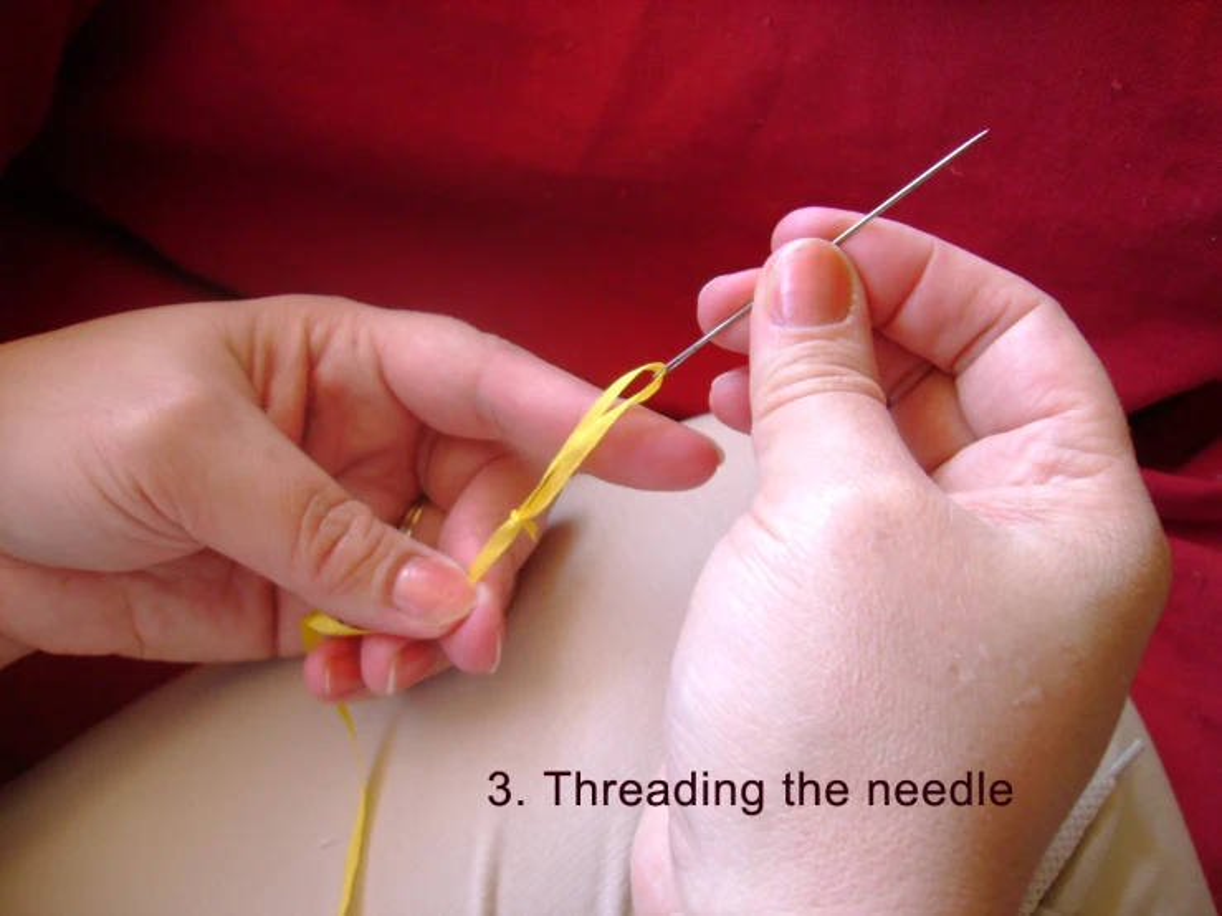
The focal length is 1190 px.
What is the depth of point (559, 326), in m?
0.269
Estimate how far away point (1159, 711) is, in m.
0.228
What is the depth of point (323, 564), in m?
0.204
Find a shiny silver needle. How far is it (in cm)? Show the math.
Location: (835, 240)
Opposite edges: (653, 376), (988, 131)
Size in pixels = sqrt((988 - 653)^2 + (376 - 131)^2) = 415 px
Real size: about 6.8 cm
Depth = focal length * real size / size in pixels = 1190 * 6.8 / 415 = 19.5 cm
